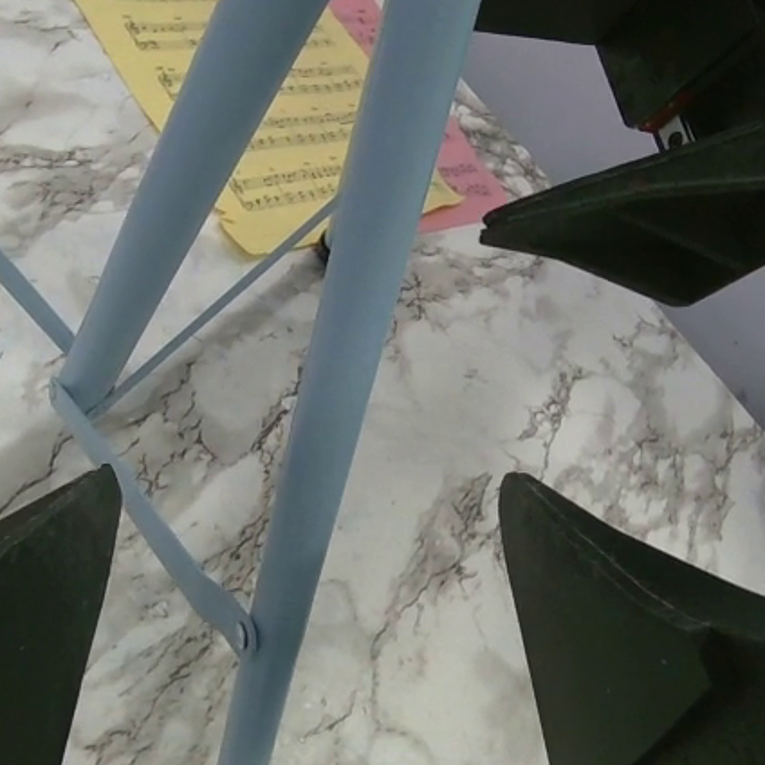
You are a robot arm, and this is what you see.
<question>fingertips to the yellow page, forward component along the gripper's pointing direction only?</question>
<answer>392mm.</answer>
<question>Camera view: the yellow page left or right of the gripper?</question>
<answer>Left.</answer>
